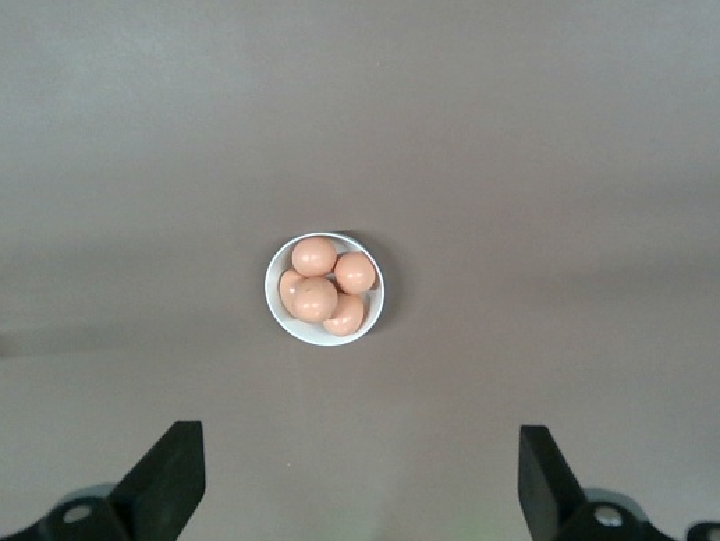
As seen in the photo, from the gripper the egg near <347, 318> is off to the left.
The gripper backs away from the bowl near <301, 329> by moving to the right.
